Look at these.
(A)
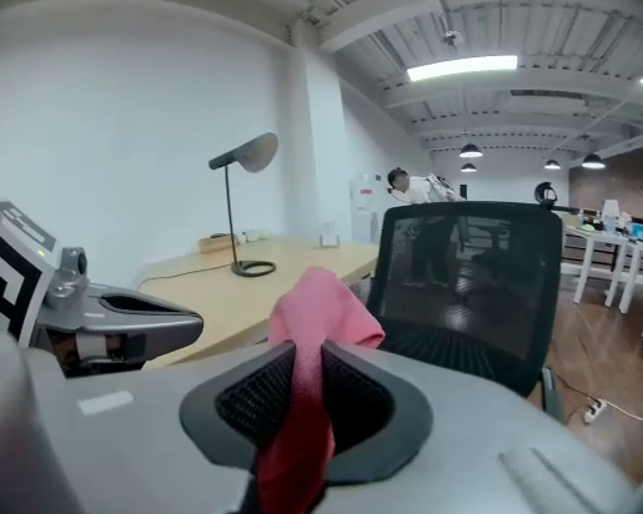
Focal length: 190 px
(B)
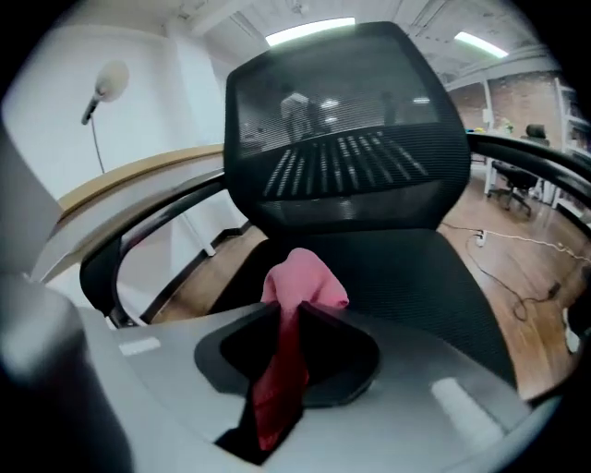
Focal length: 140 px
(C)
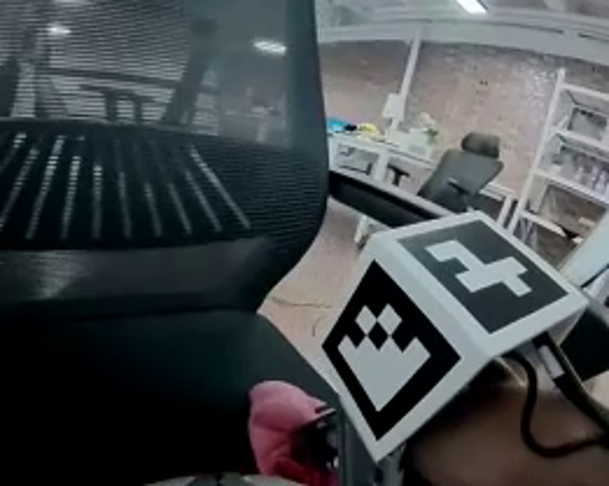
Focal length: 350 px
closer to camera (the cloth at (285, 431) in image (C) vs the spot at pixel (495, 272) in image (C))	The spot at pixel (495, 272) in image (C).
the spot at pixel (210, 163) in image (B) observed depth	37.9 centimetres.
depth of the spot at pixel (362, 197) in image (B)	25.6 centimetres.
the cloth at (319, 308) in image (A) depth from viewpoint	11.9 centimetres.
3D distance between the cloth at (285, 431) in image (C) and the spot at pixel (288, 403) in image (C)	2.5 centimetres.
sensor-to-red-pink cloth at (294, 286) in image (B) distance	11.1 centimetres.
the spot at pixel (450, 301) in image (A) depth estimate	43.0 centimetres.
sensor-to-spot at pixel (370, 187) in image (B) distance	23.8 centimetres.
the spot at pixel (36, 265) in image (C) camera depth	27.4 centimetres.
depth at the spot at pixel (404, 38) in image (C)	480.8 centimetres.
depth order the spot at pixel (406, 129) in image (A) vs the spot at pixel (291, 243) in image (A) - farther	The spot at pixel (406, 129) in image (A).
